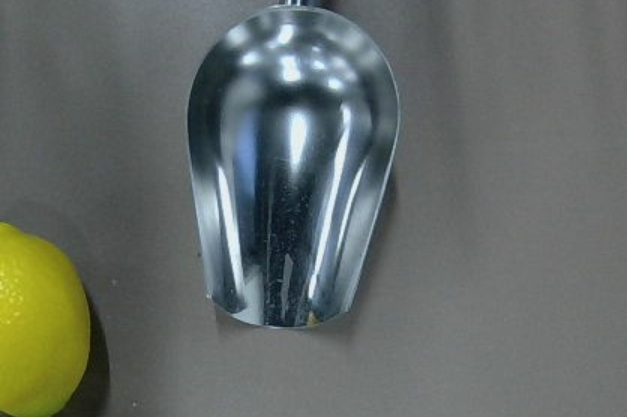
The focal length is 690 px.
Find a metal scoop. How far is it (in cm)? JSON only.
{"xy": [293, 99], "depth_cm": 31.9}
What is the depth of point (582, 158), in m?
0.35
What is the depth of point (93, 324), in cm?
36.3
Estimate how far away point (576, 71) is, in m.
0.35
